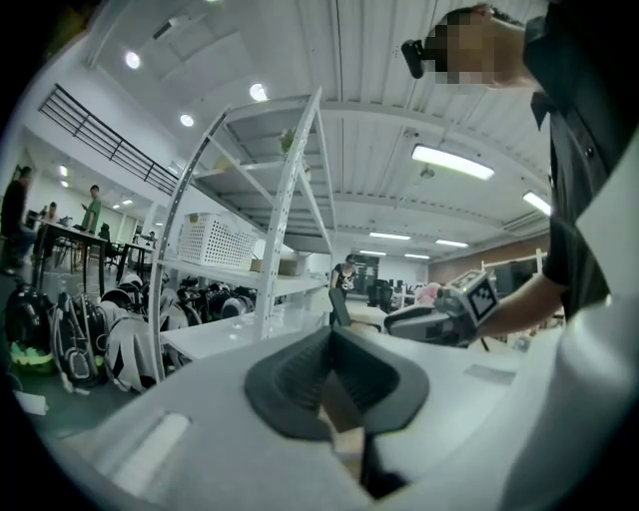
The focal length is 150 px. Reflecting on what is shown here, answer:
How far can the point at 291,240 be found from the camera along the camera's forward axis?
1648 mm

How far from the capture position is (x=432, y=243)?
4.217 m

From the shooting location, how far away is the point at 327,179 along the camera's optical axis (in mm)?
1173

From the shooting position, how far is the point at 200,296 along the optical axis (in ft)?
4.360

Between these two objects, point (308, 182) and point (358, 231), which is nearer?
point (308, 182)

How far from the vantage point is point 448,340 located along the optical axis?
19.0cm

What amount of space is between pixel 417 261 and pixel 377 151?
397.5cm

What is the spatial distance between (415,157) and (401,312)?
196.9 cm

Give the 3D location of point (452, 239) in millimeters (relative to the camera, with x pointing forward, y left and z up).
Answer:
(4052, -4062, 464)

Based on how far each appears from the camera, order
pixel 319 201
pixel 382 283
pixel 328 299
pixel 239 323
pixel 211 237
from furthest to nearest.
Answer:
pixel 382 283
pixel 328 299
pixel 319 201
pixel 239 323
pixel 211 237

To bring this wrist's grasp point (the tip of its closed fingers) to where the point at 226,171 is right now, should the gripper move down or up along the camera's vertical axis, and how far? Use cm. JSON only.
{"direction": "up", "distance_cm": 41.0}

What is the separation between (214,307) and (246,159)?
1.621 meters

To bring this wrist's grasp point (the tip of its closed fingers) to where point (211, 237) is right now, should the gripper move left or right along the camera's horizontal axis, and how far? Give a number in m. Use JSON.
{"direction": "left", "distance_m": 0.488}

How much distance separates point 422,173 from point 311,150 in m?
1.661

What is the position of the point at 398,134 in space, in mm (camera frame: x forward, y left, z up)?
(1544, -926, 1549)

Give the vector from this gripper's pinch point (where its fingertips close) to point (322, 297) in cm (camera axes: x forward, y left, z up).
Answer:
(190.4, 6.7, -56.0)

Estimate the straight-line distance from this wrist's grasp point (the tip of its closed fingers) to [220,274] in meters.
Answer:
0.454

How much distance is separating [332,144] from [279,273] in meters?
1.932

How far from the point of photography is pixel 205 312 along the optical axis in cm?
132.5

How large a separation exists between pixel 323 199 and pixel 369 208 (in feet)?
8.042

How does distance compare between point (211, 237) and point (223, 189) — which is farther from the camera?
point (223, 189)

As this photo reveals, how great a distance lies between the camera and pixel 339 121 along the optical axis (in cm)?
151.3

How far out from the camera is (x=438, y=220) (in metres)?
3.505

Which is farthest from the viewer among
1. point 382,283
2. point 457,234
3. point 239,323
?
point 457,234

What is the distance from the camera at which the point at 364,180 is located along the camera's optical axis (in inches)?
103.47

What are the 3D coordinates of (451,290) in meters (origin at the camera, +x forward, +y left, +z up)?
(0.226, -0.228, -0.069)
